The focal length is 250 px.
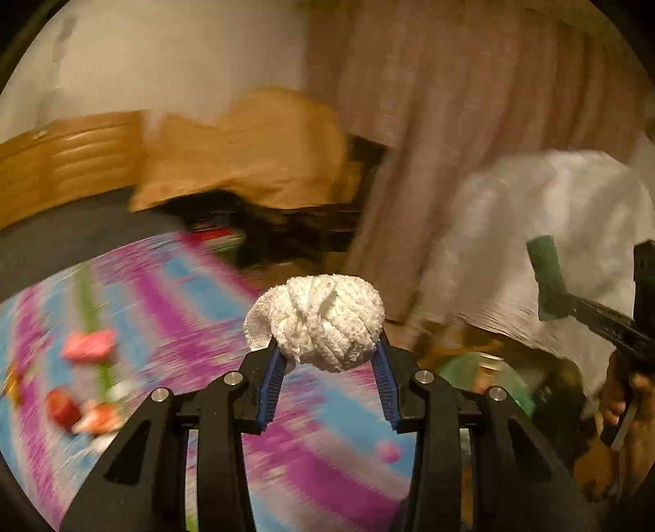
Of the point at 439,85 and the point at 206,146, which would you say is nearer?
the point at 439,85

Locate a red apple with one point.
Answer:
(61, 409)

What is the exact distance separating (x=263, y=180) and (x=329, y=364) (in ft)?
4.57

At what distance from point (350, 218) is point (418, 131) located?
664mm

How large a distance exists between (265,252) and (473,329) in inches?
49.49

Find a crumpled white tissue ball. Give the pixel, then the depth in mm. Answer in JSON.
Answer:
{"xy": [323, 321], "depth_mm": 95}

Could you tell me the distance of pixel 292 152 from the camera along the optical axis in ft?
4.60

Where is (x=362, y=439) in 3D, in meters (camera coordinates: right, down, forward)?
(0.052, 0.266, 0.328)

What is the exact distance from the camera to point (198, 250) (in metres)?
0.76

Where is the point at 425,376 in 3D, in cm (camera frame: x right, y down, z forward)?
(3.3, 3.6, 7.6)

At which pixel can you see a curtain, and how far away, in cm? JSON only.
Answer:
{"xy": [430, 102], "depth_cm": 104.8}

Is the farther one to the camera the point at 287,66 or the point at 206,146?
the point at 287,66

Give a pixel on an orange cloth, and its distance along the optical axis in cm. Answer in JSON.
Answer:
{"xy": [245, 160], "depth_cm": 134.4}

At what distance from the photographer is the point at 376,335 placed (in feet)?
0.33

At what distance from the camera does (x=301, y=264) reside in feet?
5.97

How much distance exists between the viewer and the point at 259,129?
1.42m

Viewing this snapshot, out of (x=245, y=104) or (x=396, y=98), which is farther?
(x=245, y=104)

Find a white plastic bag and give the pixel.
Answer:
(544, 228)

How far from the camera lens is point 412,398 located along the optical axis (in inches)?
2.80

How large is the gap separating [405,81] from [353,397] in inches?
65.24

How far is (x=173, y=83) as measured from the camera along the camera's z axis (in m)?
1.12

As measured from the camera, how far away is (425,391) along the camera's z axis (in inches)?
2.77

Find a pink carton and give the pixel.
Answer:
[88, 346]
